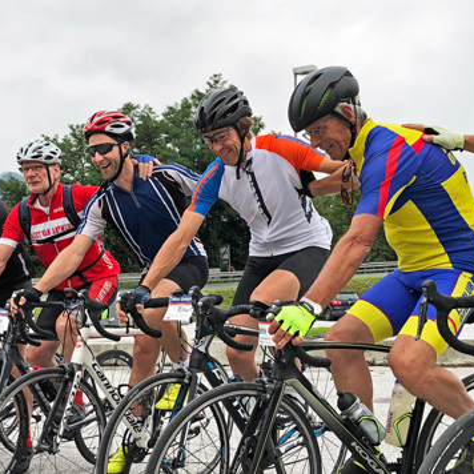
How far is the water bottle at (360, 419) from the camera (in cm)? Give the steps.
Edges: (337, 394), (382, 440)
Real span ≈ 28.8 cm
Span in pixels = √((382 - 337)² + (440 - 394)²) = 64 px
Focal length ≈ 730 px
Depth = focal length × real span / span in pixels = 730 × 28.8 / 64 = 328.5 cm
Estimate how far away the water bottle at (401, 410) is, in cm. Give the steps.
Edges: (403, 386), (390, 445)
Real span ≈ 28.3 cm
Span in pixels = √((403 - 390)² + (445 - 386)²) = 60 px
Depth = focal length × real span / span in pixels = 730 × 28.3 / 60 = 344.3 cm
